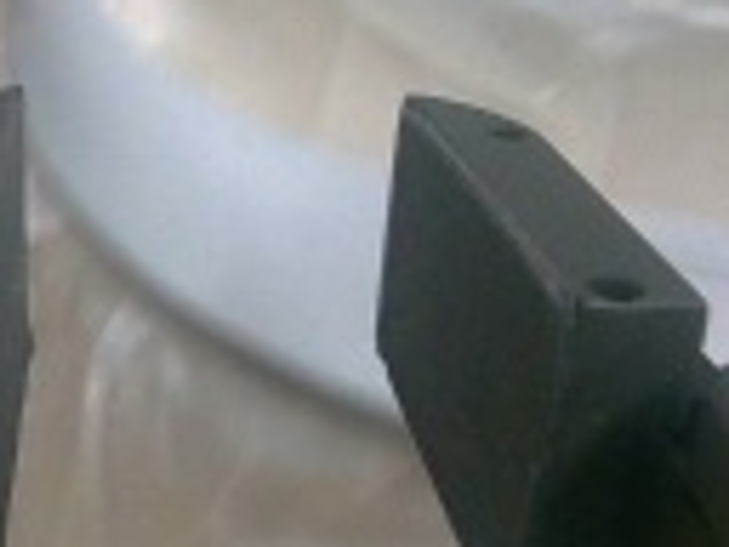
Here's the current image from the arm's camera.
1. Measure the straight-line distance from the point at [173, 441] to the point at [407, 82]. Give it in centimeters. Round it.
About 20cm apart.
2. depth from camera for the point at [566, 515]
Give it in centimeters. Round it.
9cm, roughly.
3. I want to know how far the point at [595, 327] is from the camera. Give it in centimeters. Round it.
Its depth is about 8cm.
4. In this picture, how far from the camera is the point at [173, 441] (centimeters)? Round it.
That's 15cm.
5. Give me the depth of the point at [407, 82]. Give it in centimeters. Round it.
About 33cm.
